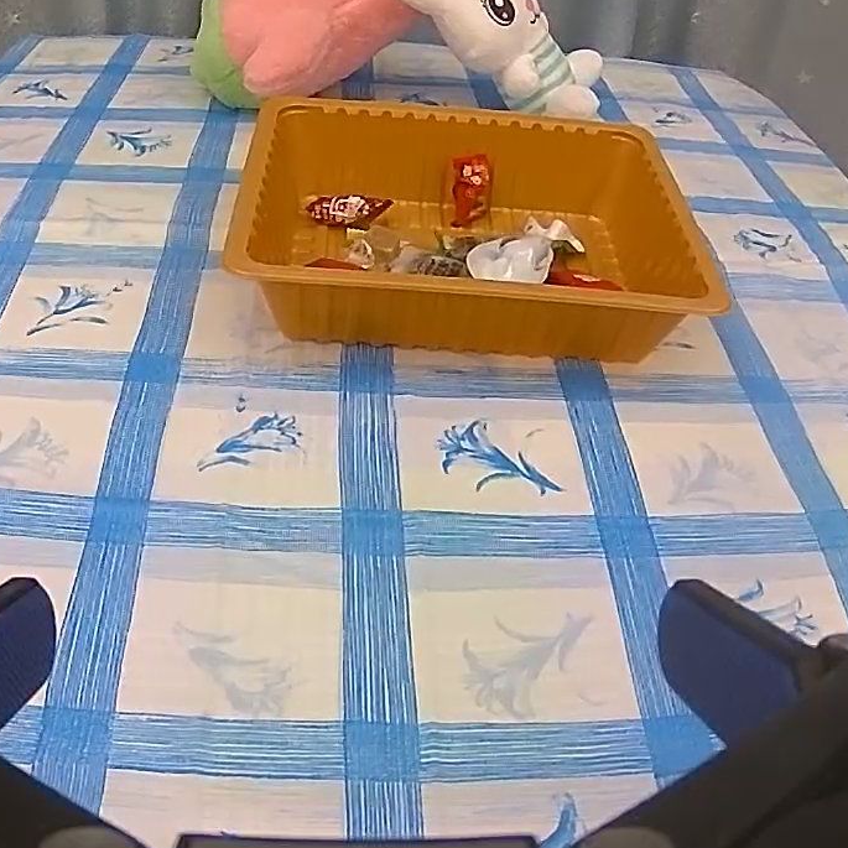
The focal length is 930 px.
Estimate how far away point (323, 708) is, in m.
0.340
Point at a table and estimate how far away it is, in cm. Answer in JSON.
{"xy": [260, 521], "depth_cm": 41.6}
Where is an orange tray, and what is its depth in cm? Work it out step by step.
Position in the image: (483, 323)
Edge pixels: (230, 215), (710, 244)
Apparent size = √((710 − 230)² + (244 − 215)²) = 481 px
Actual size ≈ 27.6 cm
Depth = focal length × actual size ÷ apparent size = 930 × 27.6 ÷ 481 = 53.4 cm
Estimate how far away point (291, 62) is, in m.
0.676
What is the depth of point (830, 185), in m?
0.738
